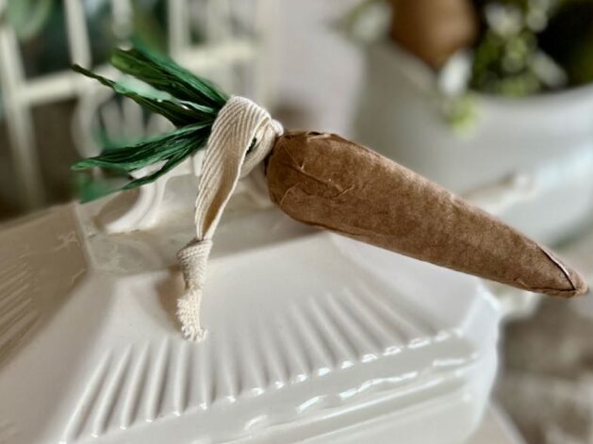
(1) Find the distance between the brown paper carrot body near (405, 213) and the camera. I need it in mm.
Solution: 433 millimetres
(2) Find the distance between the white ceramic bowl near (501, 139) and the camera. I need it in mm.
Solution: 638 millimetres
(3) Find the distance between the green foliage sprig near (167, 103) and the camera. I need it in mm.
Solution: 435 millimetres
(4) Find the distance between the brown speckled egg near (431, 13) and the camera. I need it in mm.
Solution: 626 millimetres
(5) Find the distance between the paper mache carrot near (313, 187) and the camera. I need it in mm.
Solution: 427 millimetres
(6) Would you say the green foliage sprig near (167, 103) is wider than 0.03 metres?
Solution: yes
